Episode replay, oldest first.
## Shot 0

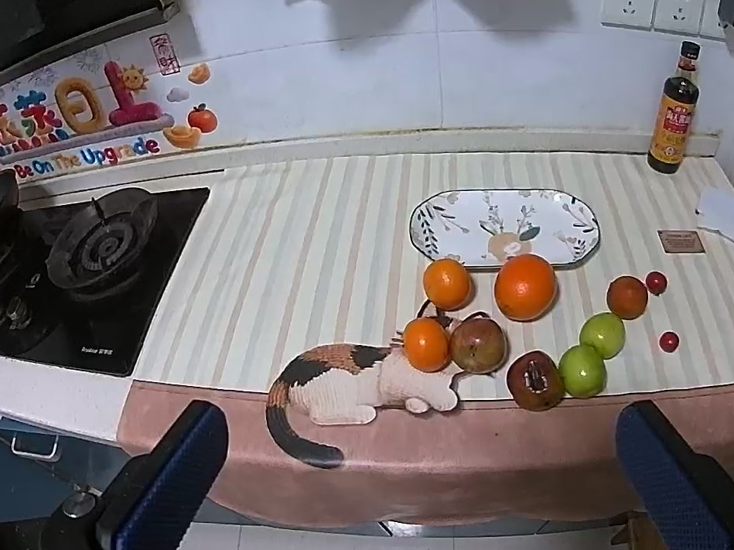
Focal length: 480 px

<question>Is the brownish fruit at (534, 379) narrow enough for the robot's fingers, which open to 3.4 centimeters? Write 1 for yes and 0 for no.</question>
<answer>0</answer>
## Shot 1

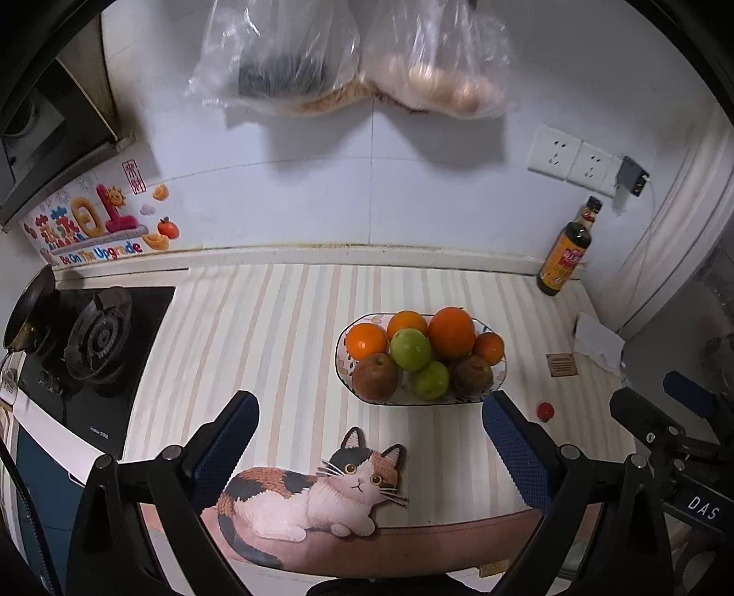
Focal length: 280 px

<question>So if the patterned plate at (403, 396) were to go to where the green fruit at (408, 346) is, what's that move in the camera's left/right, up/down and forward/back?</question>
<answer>right: 0.1 centimeters, then up: 8.0 centimeters, then back: 3.6 centimeters</answer>
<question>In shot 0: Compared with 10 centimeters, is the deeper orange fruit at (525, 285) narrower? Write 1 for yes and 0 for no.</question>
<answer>1</answer>
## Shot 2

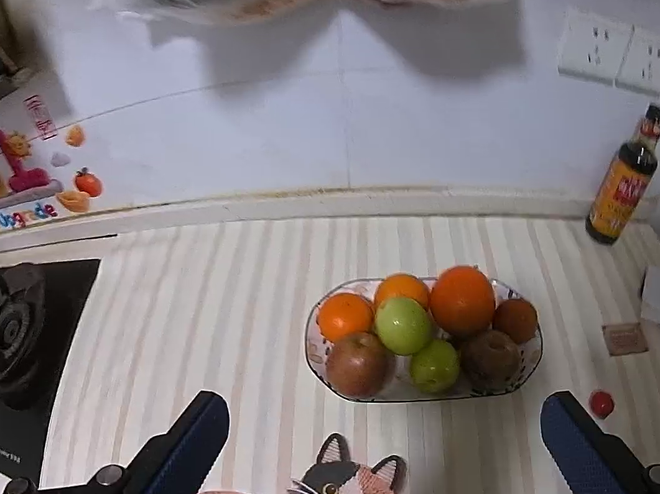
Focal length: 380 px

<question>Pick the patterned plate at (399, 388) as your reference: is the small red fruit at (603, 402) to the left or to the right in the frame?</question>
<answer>right</answer>
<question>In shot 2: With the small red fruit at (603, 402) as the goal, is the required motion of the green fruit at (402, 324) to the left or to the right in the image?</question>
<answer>right</answer>
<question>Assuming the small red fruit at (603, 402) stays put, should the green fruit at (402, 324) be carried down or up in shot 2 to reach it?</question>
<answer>down</answer>
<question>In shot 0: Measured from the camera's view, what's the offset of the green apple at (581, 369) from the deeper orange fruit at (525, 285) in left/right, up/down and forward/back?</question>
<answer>right: 5.1 centimeters, then down: 9.0 centimeters, then back: 6.9 centimeters</answer>
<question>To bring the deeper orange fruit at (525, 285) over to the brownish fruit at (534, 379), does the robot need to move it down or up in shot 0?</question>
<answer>down</answer>
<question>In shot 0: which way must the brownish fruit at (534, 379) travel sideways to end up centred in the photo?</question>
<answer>left</answer>
